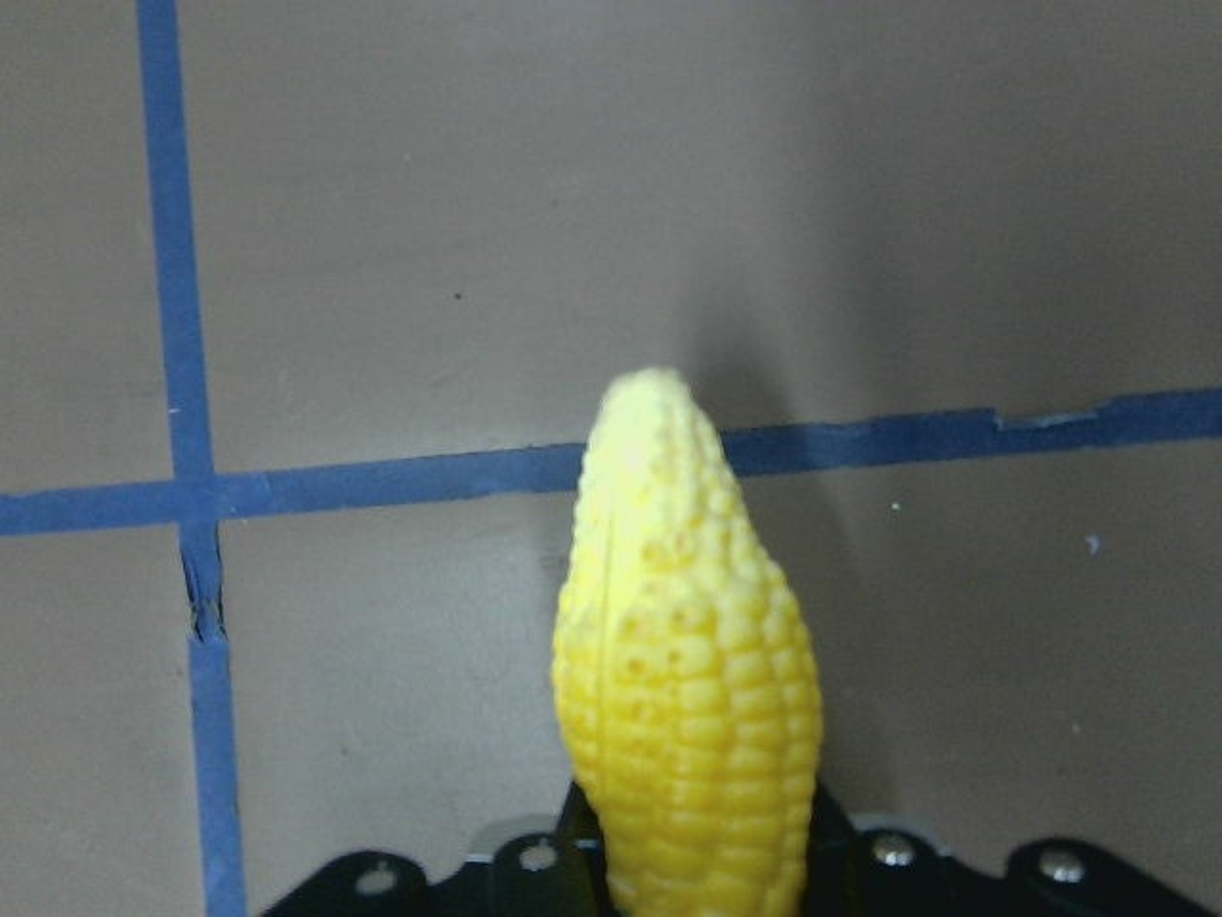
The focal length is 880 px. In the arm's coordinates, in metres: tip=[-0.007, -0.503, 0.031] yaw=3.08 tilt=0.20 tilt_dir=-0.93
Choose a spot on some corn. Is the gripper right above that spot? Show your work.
Corn: at (690, 707)
Spot straight below the gripper: (684, 778)
Error right in the picture ≈ 0.003 m
Error up in the picture ≈ 0.020 m
Picture right, in the arm's axes = (cos(yaw), sin(yaw)) = (cos(3.08), sin(3.08)) = (-0.998, 0.062)
Picture up, in the arm's axes = (-sin(yaw), cos(yaw)) = (-0.062, -0.998)
Move = error right * picture right + error up * picture up = 0.003 * (-0.998, 0.062) + 0.020 * (-0.062, -0.998) = (-0.004, -0.020) m
New position = tip + move = (-0.007, -0.503) + (-0.004, -0.020) = (-0.011, -0.523) m
Distance to move = sqrt((-0.004)^2 + (-0.020)^2) = 0.02040 m
Lined up (within 0.02 m)? 0.02040 >= 0.02, so no
